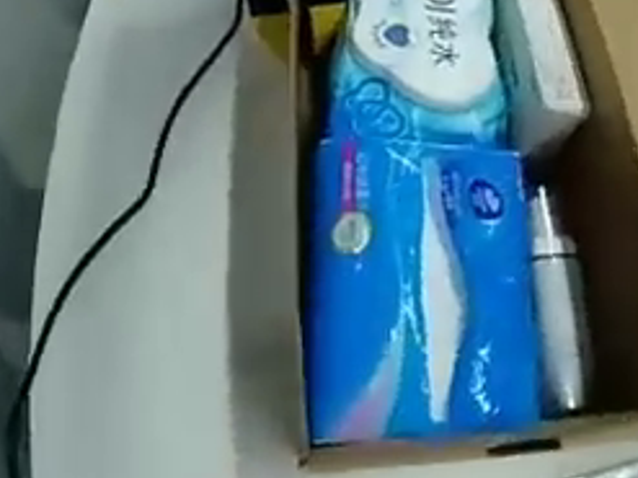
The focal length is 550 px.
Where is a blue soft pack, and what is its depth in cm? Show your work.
Pixel: (424, 350)
Edges: (311, 290), (530, 290)
Apparent size = 530 - 311 = 219 px
Physical size ≈ 9.5 cm
Depth = focal length × physical size / apparent size = 550 × 9.5 / 219 = 23.9 cm
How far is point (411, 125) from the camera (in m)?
0.252
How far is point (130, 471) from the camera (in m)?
0.233
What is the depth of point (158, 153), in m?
0.275
